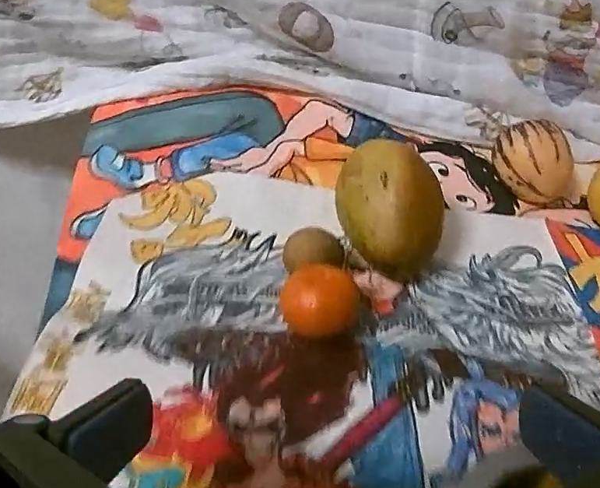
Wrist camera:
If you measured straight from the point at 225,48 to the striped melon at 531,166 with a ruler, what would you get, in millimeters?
Around 211 millimeters, point to point.

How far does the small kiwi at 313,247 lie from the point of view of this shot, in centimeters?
About 26 centimeters.

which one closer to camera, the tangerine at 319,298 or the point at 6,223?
The tangerine at 319,298 is in front.

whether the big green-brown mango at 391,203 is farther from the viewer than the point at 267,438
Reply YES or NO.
YES

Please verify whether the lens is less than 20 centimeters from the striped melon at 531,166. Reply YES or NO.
NO

